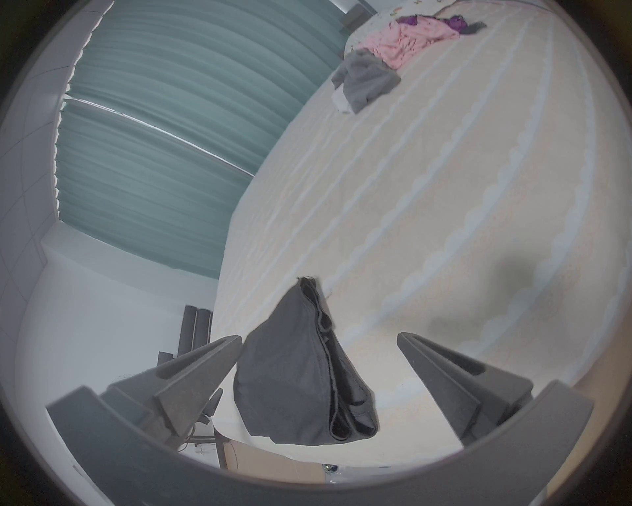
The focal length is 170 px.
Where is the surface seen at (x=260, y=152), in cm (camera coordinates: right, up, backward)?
(-49.2, 89.9, -134.0)

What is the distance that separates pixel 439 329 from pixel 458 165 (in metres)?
0.165

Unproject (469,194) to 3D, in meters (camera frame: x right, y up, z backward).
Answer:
(0.145, 0.055, -0.122)

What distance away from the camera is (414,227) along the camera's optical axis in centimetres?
16.2

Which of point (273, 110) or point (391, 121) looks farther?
point (273, 110)

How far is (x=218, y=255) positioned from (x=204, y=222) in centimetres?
52.4

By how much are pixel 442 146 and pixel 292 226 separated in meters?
0.306

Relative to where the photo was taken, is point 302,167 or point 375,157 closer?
point 375,157

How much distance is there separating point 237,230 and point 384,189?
2.953 ft

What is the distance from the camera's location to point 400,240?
0.170 m

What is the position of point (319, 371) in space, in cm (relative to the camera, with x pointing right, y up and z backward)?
(0.3, -14.0, -17.9)

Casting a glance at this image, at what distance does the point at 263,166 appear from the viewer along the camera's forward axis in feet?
3.535

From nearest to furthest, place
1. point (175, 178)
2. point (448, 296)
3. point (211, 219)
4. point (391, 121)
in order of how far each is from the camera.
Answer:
point (448, 296) < point (391, 121) < point (175, 178) < point (211, 219)

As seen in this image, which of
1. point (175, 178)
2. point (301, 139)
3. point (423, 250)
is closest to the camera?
point (423, 250)

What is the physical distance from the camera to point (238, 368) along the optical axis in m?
0.320

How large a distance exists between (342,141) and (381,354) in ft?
1.278

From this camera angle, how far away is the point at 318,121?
0.516 metres

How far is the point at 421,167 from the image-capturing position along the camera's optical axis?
0.171 m

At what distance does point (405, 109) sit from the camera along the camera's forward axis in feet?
0.706

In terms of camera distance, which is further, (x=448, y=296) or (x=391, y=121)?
(x=391, y=121)

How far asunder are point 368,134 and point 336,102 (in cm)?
22.5

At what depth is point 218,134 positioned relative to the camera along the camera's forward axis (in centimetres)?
113.0

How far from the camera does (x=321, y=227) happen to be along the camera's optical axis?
287mm
